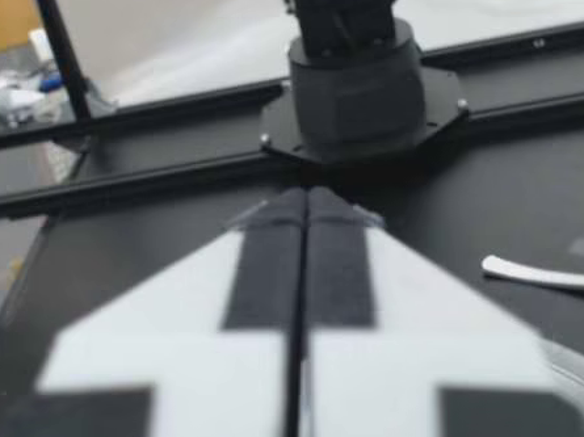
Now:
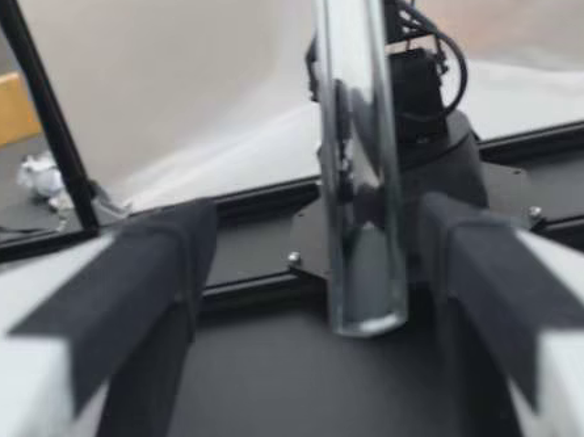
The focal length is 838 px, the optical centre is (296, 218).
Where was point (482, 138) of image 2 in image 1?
[423, 49]
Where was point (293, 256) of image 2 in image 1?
[264, 137]
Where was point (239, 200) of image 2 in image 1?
[214, 96]
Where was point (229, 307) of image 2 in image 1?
[210, 179]
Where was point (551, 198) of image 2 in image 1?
[477, 96]
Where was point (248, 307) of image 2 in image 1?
[227, 179]
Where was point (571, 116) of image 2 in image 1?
[499, 32]
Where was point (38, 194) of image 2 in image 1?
out of view
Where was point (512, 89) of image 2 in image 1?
[450, 10]
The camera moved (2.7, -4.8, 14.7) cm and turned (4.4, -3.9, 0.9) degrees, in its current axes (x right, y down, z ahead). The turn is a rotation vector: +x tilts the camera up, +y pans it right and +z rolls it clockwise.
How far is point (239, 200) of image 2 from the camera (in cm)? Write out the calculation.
Same point in image 1: (214, 96)
Lens distortion: small
With the camera's turn undone = (214, 96) rotated by (-4.4, 3.9, -0.9) degrees = (270, 162)
Shift in y = 162 - 200 = -38 px
Pixels from centre = 162 - 218 = -56 px
Depth = (focal length * move down - pixels from centre * move ahead) / shift = (838 * (-4.8) - (-56) * 14.7) / (-38) = (-4022.4 - (-823.2)) / (-38) = -3199.2 / (-38) = 84.2 cm
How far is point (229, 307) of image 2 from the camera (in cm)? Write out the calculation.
Same point in image 1: (210, 179)
Lens distortion: small
With the camera's turn undone = (210, 179) rotated by (-4.4, 3.9, -0.9) degrees = (267, 244)
Shift in y = 244 - 307 = -63 px
Pixels from centre = 244 - 218 = 26 px
Depth = (focal length * move down - pixels from centre * move ahead) / shift = (838 * (-4.8) - 26 * 14.7) / (-63) = (-4022.4 - 382.2) / (-63) = -4404.6 / (-63) = 69.9 cm
